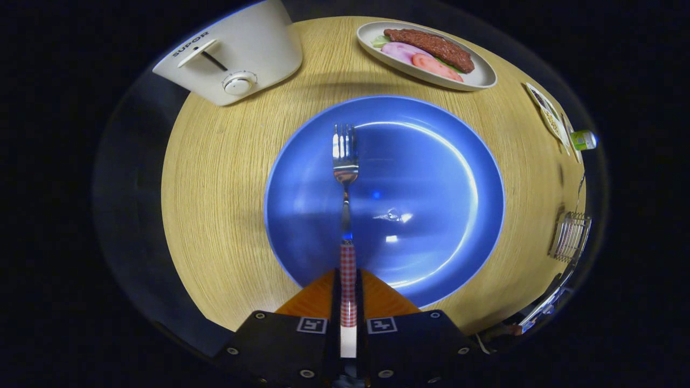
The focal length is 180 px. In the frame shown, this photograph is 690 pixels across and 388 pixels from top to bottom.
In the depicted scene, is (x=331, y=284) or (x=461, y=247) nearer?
(x=331, y=284)

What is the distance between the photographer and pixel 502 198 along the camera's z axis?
11.5cm

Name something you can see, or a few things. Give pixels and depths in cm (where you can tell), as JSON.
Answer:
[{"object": "wire cutlery holder", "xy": [570, 236]}, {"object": "fork", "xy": [345, 178], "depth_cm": 13.8}, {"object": "blue plate", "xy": [431, 178], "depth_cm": 14.0}]

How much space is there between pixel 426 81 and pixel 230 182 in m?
0.254

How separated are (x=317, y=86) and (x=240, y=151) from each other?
0.114 m

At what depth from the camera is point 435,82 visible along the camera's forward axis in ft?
0.424

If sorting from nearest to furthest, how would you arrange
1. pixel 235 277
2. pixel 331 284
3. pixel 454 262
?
pixel 331 284
pixel 454 262
pixel 235 277

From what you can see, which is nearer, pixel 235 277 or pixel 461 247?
pixel 461 247

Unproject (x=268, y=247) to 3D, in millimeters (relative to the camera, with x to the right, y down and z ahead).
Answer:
(-82, 53, 159)

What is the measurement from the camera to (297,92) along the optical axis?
0.149 metres

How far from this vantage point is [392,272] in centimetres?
14.8

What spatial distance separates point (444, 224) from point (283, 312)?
14.7 centimetres

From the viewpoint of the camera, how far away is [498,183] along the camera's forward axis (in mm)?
115

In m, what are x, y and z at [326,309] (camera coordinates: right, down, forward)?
(-0.013, 0.070, 0.081)

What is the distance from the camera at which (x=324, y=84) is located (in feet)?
0.485

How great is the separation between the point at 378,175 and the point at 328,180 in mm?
42

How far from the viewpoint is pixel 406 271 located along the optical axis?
0.146m

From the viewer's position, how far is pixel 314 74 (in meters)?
0.147
